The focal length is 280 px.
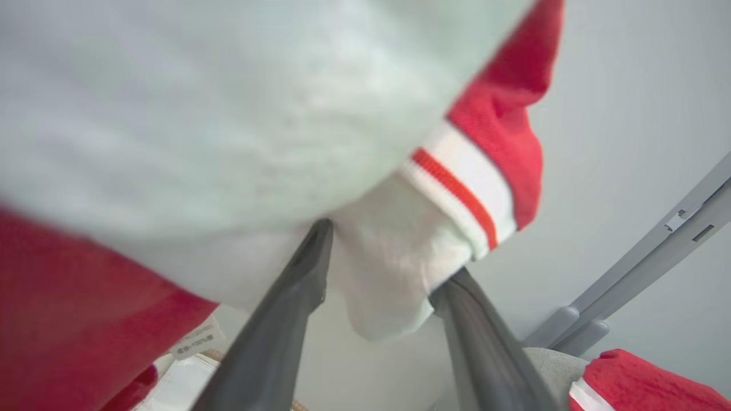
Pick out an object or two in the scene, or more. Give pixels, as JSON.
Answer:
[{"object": "small white care label", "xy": [195, 343]}]

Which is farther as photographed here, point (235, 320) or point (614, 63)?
point (235, 320)

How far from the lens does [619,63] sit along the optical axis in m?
0.383

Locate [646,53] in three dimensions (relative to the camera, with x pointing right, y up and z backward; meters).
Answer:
(0.390, 0.209, -0.366)

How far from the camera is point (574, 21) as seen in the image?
37.9cm

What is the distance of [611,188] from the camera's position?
457 millimetres

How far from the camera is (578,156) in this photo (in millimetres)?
455

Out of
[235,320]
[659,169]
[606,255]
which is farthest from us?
[235,320]

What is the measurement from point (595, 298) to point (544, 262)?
0.410ft

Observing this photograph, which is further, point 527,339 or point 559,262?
point 527,339

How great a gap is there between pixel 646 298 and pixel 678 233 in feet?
0.467

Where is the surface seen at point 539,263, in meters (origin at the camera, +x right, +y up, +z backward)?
(0.353, -0.120, -0.559)

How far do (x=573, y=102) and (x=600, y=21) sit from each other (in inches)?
4.34

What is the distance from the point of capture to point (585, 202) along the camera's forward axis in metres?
0.481

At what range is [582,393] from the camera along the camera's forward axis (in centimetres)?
27.4

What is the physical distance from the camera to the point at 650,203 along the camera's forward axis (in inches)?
17.47

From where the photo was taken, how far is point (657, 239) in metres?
0.462

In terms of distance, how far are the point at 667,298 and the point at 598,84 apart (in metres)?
0.422
